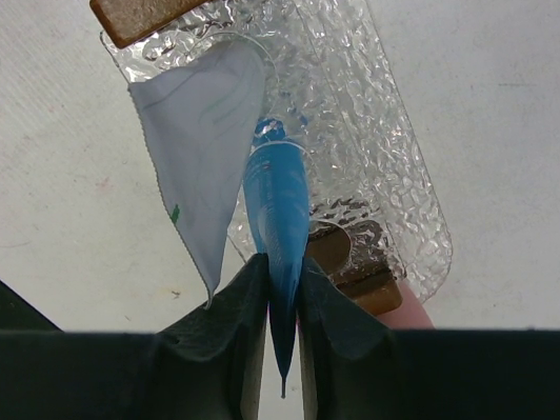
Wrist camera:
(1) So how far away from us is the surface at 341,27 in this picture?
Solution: About 22.6 centimeters.
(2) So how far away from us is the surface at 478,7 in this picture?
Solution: About 22.1 centimeters.
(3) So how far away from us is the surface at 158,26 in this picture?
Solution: About 15.2 centimeters.
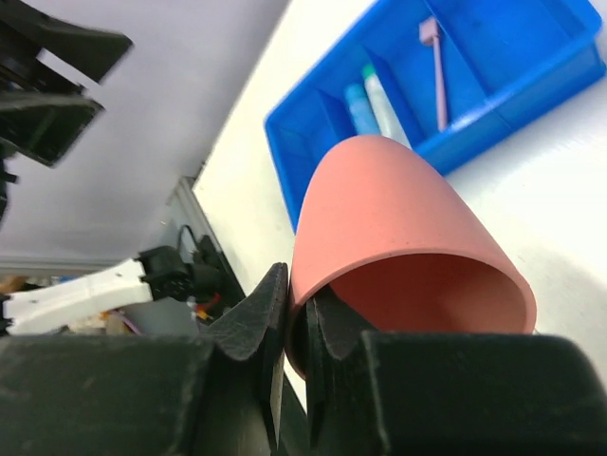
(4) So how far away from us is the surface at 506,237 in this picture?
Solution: About 37.5 centimeters.
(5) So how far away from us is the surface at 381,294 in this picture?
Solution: About 16.6 centimeters.
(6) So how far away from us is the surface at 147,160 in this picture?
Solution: About 82.4 centimeters.
